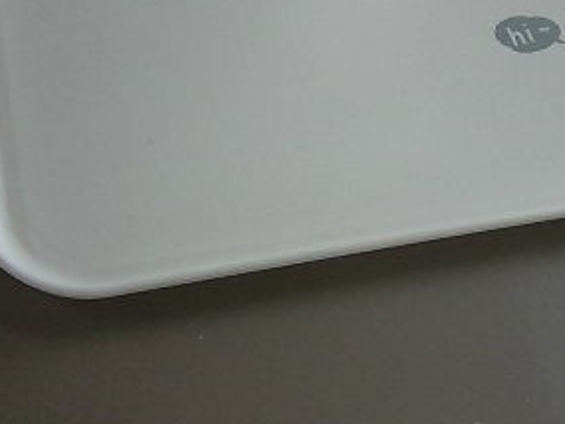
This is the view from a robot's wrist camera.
Depth of the spot at pixel (x=405, y=353) from the viewer? Roughly is fine.

About 12 inches

Depth of the spot at pixel (x=179, y=401) from the viewer? Roughly is fine.

About 11 inches

Depth of the spot at pixel (x=387, y=60) from the viewer? Roughly is fine.

About 13 inches

Depth of the spot at pixel (x=476, y=8) from the viewer? Roughly is fine.

About 14 inches

Depth of the spot at pixel (x=338, y=260) from the viewer? Roughly is fine.

About 12 inches

Depth of the spot at pixel (x=468, y=316) from the viewer? Roughly is fine.

About 12 inches

